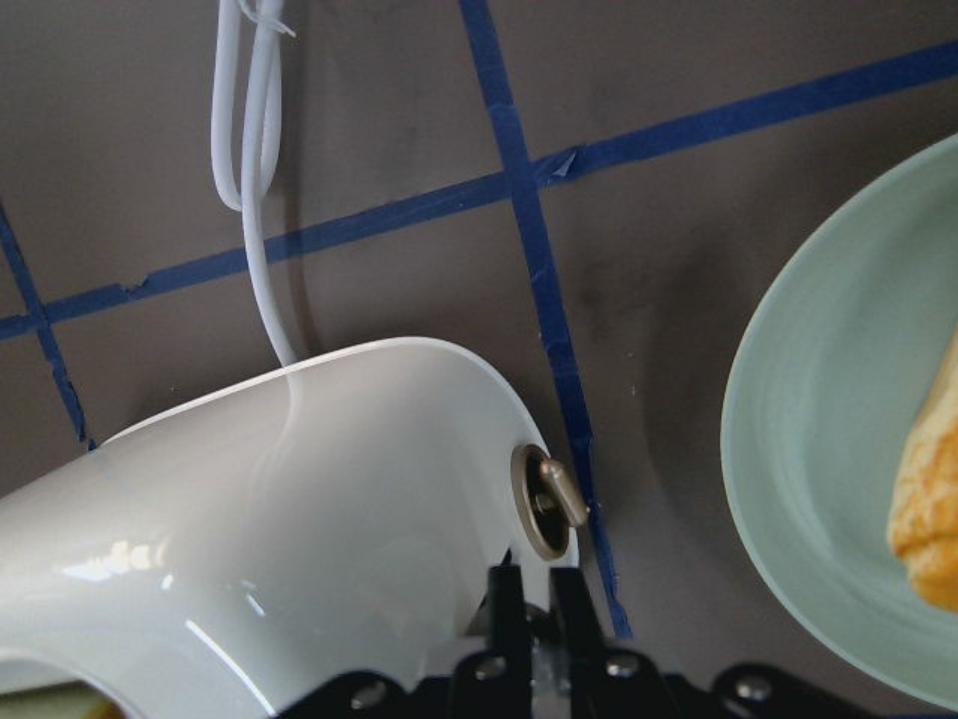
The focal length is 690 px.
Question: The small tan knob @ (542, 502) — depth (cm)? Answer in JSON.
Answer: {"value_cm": 22.9}

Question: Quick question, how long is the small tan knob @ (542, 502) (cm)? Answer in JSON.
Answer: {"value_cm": 3.8}

